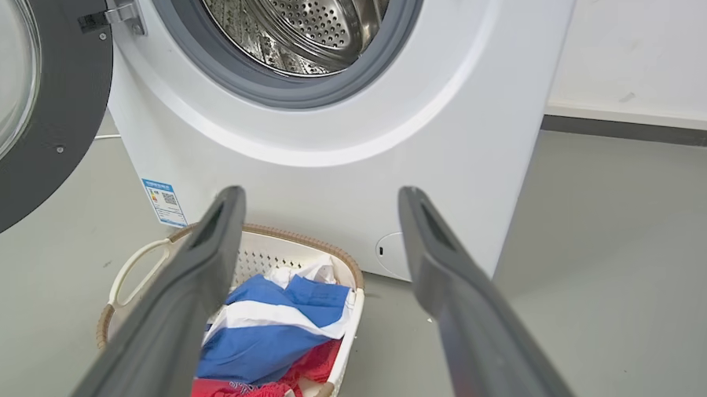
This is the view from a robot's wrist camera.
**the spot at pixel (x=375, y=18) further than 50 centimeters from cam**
yes

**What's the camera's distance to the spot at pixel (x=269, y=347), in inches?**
19 inches

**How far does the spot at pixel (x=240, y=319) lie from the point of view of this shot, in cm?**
48 centimeters

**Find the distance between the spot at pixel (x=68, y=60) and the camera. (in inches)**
17 inches

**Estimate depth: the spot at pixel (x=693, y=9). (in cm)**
80 centimeters

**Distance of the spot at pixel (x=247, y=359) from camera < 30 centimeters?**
no

